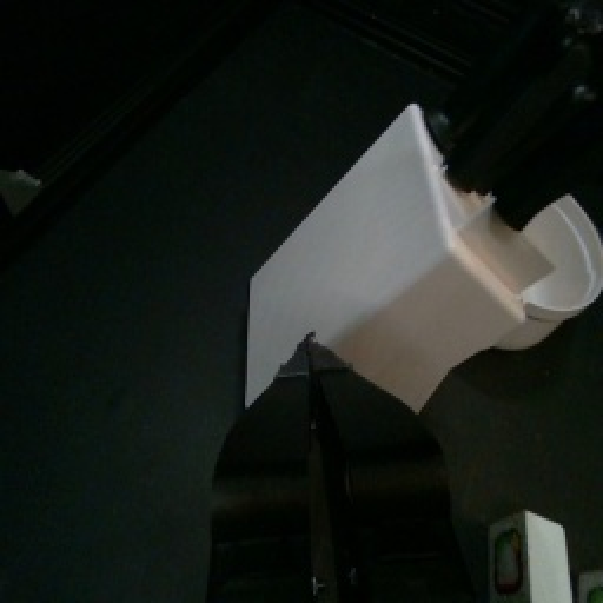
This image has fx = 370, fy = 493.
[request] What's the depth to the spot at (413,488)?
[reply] Depth: 7.2 centimetres.
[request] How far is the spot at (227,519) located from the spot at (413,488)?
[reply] Just about 3.6 centimetres.
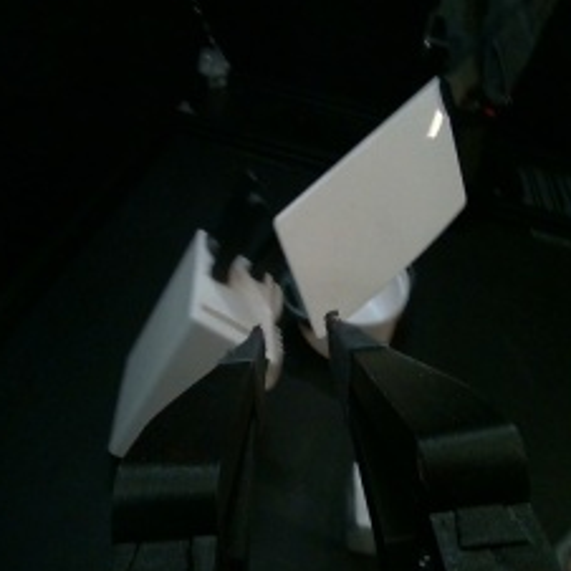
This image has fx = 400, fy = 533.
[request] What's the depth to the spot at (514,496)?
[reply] Depth: 7.2 centimetres.
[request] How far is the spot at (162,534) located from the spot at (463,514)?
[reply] Just about 5.4 centimetres.
